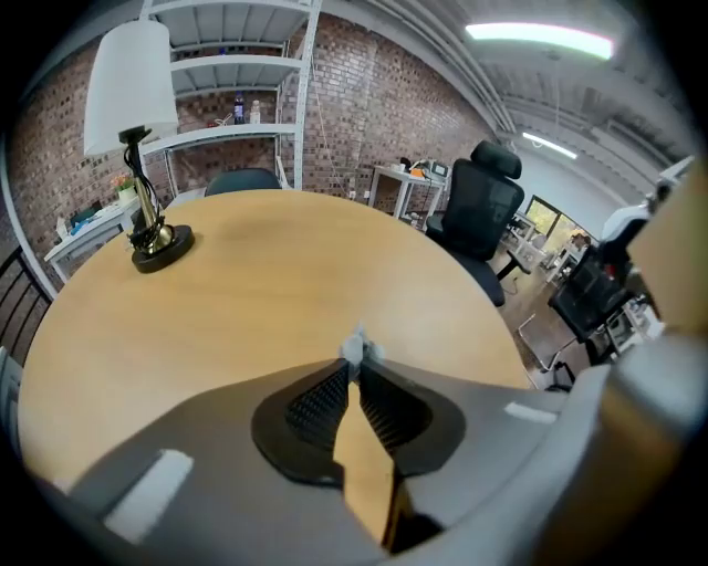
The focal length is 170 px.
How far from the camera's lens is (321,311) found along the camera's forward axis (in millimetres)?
191

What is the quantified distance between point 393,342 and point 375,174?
7.788ft

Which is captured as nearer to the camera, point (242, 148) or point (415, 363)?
point (415, 363)

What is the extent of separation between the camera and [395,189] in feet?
7.71

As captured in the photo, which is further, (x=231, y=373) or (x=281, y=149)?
(x=281, y=149)

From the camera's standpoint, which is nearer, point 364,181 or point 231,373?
point 231,373

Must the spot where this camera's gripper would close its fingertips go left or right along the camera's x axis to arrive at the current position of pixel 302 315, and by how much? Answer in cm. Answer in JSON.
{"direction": "left", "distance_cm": 6.6}

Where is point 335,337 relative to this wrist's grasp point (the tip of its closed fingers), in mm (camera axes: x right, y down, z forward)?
(-27, 6, 59)

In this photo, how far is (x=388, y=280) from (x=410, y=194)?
2.92 metres

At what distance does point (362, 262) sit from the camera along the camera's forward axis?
27.1 centimetres

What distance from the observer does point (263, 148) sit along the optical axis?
118.5 cm

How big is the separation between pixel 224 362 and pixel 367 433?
0.476ft

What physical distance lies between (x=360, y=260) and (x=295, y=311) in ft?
0.45

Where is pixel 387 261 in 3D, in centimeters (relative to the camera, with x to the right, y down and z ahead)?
(5.8, -3.4, 28.4)

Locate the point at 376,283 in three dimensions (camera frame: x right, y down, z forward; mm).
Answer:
(33, 4, 239)

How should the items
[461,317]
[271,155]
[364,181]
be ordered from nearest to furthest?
[461,317]
[271,155]
[364,181]

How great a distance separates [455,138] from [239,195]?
3.81 meters

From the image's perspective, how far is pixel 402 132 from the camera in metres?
1.78

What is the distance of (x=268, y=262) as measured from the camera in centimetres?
23.9

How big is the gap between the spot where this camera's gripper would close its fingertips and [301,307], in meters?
0.11

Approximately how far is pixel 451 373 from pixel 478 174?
49.18 inches

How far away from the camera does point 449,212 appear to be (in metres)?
0.99

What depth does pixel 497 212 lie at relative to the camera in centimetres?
86.9

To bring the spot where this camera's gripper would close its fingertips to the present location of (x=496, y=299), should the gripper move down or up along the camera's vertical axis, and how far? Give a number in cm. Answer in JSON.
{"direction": "down", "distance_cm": 4.6}

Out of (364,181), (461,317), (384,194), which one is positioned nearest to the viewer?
(461,317)

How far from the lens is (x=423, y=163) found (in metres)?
1.82

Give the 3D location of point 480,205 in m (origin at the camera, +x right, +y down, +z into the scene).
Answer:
(0.835, -0.503, 0.892)
